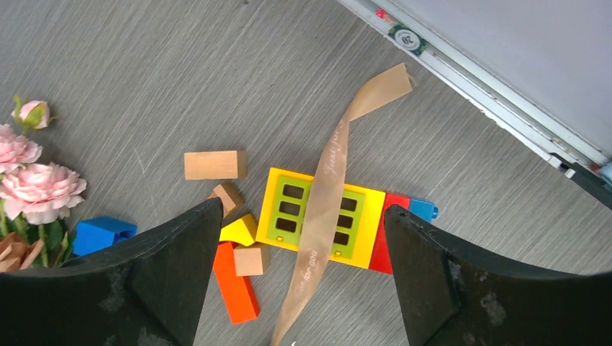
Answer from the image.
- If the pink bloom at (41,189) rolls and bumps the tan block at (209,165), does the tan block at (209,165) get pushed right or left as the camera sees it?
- Right.
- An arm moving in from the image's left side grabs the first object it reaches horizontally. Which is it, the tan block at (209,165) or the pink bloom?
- The pink bloom.
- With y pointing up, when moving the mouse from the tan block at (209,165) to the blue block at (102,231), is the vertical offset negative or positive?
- Negative.
